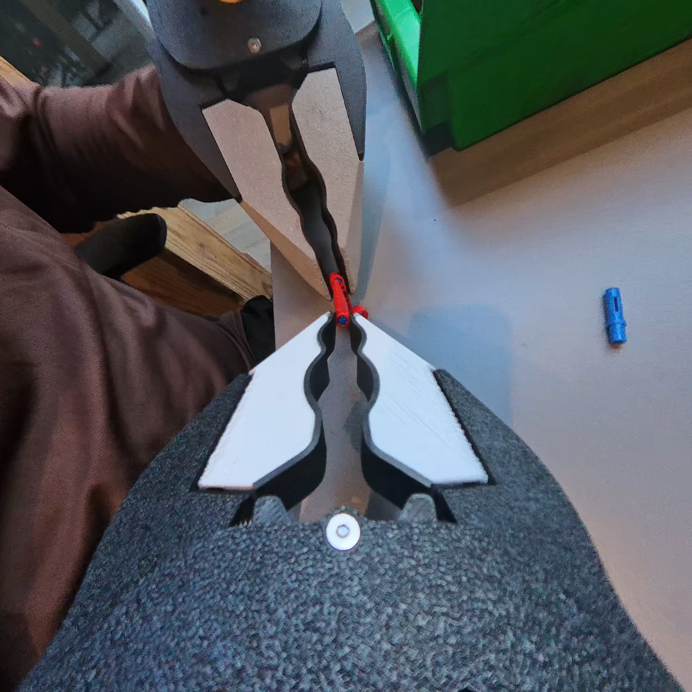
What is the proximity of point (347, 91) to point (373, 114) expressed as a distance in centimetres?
11.4

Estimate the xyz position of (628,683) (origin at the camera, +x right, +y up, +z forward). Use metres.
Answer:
(0.036, -0.043, 0.037)

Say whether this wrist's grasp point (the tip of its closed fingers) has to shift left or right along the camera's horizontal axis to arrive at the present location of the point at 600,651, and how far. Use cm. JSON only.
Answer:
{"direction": "right", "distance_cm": 3.5}

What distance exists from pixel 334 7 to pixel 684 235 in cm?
18.1

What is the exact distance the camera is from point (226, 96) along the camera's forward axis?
13.8 cm

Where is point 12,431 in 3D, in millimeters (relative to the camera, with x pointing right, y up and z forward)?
(-199, -51, 174)

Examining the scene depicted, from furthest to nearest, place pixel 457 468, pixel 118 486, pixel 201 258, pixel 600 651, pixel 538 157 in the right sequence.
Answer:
pixel 201 258 → pixel 118 486 → pixel 538 157 → pixel 457 468 → pixel 600 651

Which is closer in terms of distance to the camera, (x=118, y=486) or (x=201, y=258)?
(x=118, y=486)

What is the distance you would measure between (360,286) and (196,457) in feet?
0.451

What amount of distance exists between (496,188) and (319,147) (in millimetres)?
102

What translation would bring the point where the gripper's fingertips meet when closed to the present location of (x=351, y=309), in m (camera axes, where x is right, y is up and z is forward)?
(0.004, 0.008, 0.018)

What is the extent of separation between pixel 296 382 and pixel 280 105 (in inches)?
6.00

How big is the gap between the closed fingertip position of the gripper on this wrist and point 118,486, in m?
0.182

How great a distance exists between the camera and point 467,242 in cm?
16.2

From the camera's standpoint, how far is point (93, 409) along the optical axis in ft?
0.628

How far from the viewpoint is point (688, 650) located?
89 millimetres

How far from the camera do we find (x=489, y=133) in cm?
17.4

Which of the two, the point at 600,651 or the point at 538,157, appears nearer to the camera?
the point at 600,651

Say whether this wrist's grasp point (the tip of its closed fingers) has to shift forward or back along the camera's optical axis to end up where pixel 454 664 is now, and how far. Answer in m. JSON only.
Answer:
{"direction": "back", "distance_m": 0.115}

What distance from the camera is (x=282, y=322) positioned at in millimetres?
199

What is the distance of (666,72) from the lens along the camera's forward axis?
5.72 inches

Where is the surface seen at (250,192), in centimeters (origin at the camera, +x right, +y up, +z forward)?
(-4.5, 7.3, 13.8)

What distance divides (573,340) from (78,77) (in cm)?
486.2

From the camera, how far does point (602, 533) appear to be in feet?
0.343

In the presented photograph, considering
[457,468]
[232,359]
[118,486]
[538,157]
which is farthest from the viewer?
[232,359]

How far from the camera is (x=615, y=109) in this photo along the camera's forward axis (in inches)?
5.92

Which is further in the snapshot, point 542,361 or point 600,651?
point 542,361
